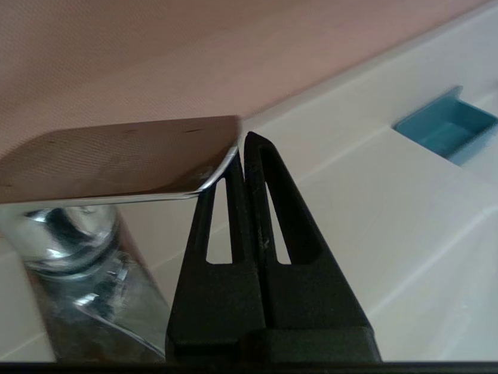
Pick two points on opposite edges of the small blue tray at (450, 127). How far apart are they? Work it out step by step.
Physical size: about 6.9 cm
Edges: (425, 106), (478, 151)
Size in pixels = sqrt((478 - 425)^2 + (151 - 106)^2) = 70 px
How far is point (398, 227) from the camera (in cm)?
30.0
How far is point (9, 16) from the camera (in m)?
0.189
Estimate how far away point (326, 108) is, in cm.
33.4
